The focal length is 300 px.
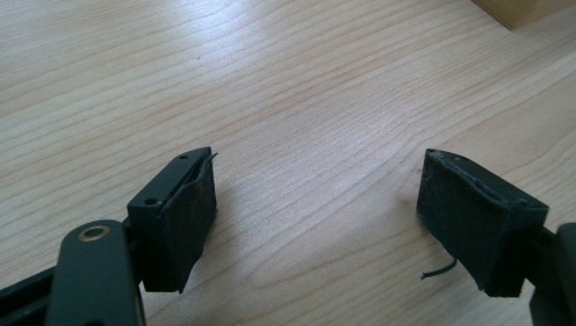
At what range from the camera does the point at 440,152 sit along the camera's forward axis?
0.087 meters

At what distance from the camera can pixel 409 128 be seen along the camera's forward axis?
0.122 m

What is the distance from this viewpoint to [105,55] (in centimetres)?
14.1

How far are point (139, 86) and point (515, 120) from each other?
16.4 centimetres

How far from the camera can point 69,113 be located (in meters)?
0.126

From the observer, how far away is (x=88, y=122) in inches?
4.89

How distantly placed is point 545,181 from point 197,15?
173 mm

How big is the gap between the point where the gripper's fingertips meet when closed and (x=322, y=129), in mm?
23

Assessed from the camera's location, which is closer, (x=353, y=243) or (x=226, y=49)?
(x=353, y=243)

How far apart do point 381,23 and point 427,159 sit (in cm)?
9.4

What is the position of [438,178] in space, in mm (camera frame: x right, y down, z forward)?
(42, 4, 82)

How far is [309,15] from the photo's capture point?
0.153 metres

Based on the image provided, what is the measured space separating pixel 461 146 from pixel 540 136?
0.111ft

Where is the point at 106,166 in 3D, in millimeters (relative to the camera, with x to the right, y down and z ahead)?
(-71, 1, 115)

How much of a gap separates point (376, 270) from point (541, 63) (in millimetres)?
128

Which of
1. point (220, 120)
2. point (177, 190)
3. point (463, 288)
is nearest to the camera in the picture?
point (177, 190)

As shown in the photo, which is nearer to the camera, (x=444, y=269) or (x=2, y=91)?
(x=444, y=269)

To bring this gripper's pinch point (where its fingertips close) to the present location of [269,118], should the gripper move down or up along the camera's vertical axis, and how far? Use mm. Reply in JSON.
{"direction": "up", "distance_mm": 26}

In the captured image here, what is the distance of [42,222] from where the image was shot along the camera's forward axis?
4.15 inches

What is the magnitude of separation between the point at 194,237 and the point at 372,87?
9.8 centimetres

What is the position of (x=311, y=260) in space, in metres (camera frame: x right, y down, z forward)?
(0.008, 0.033, 0.099)

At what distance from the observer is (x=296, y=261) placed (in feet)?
0.325

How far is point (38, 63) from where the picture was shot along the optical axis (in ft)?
0.456

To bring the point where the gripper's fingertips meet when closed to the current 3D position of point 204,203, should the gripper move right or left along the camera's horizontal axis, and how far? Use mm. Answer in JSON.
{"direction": "left", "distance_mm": 33}

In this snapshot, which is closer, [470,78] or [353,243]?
[353,243]

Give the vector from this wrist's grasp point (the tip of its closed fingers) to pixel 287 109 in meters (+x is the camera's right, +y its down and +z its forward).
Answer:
(-0.010, -0.031, 0.013)

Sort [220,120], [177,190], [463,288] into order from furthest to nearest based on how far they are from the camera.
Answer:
[220,120]
[463,288]
[177,190]
